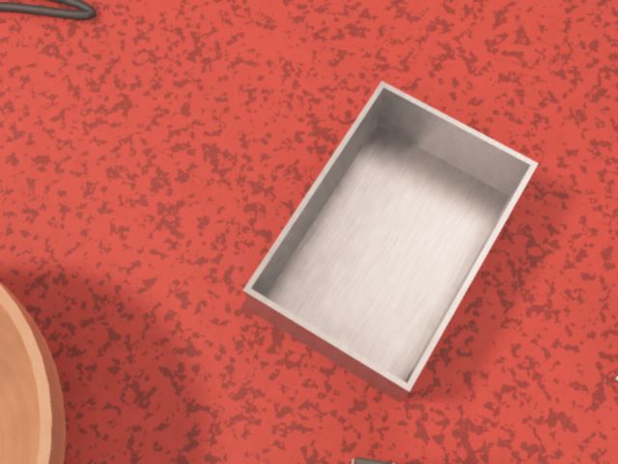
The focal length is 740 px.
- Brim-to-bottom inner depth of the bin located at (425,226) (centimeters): 4.2
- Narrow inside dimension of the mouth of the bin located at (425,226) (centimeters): 8.5
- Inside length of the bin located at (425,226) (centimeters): 12.7
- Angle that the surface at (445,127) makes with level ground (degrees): 90
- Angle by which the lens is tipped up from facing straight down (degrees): 19
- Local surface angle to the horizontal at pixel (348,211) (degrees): 0
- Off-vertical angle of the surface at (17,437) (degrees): 57
